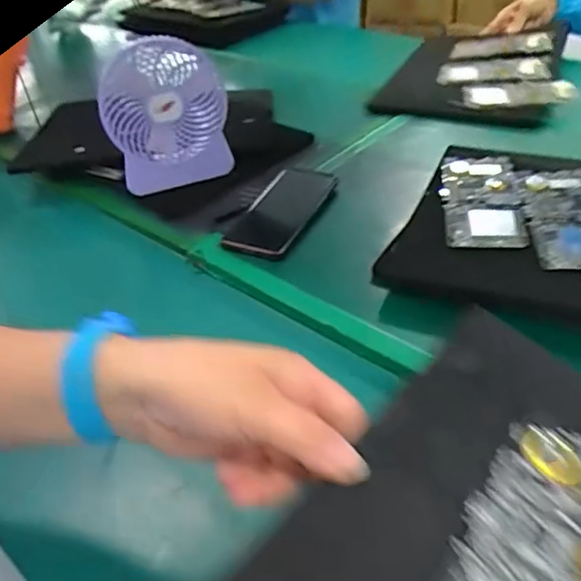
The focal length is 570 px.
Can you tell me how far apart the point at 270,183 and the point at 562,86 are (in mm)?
443

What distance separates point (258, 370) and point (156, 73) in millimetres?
459

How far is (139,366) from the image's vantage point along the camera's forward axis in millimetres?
282

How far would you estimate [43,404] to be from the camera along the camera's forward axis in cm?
29.3

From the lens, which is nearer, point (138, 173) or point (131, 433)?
point (131, 433)

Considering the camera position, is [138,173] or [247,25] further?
[247,25]

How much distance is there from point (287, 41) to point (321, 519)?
0.957 meters

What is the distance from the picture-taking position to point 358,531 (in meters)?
0.262

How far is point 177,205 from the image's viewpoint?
672mm

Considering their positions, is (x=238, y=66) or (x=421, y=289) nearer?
(x=421, y=289)

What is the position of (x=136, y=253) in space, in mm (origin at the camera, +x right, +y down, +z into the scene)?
(-172, -41, 643)

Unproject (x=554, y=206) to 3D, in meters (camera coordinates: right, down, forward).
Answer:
(0.252, -0.080, 0.549)

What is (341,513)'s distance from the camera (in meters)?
0.266

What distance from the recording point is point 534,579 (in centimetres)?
25.1

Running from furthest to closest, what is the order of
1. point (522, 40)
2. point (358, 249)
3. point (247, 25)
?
point (247, 25) > point (522, 40) > point (358, 249)

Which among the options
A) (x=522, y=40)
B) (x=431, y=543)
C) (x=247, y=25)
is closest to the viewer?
(x=431, y=543)

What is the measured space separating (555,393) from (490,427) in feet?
0.169

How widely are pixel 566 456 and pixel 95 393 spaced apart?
239mm

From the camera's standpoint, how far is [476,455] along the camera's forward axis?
0.954ft

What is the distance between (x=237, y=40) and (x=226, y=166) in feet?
1.480

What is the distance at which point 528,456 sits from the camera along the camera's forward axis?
289 millimetres

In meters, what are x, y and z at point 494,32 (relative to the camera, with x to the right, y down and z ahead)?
(0.341, -0.431, 0.959)

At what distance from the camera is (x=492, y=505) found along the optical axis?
0.272 metres
